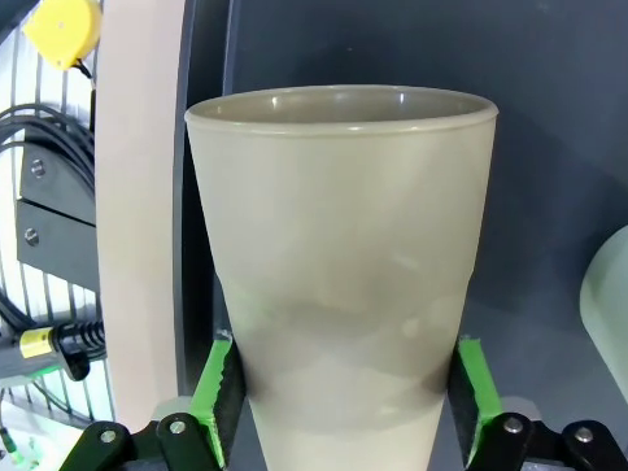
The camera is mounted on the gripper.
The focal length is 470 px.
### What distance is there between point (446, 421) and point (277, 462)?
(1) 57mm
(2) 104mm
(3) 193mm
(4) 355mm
(2) 104mm

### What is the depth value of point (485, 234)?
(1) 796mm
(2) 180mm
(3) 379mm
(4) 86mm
(2) 180mm

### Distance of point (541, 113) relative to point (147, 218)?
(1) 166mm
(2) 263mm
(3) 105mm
(1) 166mm

